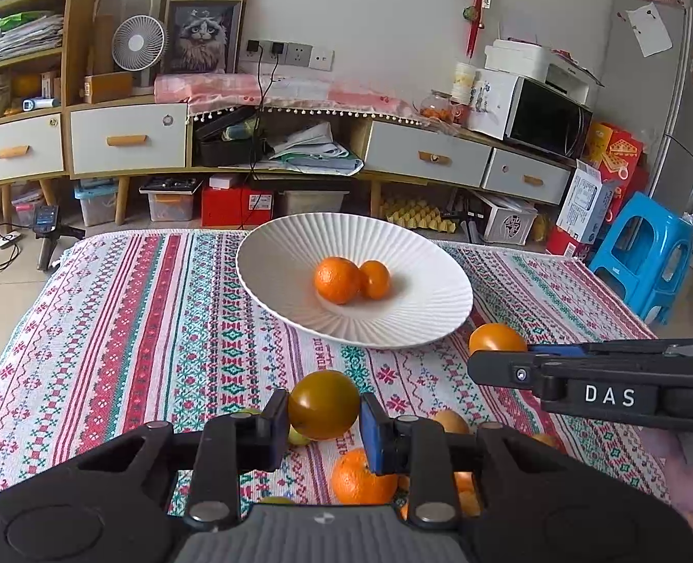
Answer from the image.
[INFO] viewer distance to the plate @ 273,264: 29.1 cm
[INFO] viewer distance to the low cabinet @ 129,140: 76.7 cm
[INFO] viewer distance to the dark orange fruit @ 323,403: 12.1 cm
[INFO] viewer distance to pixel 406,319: 27.3 cm
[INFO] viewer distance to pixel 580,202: 115.7 cm
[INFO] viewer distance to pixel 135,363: 20.9 cm
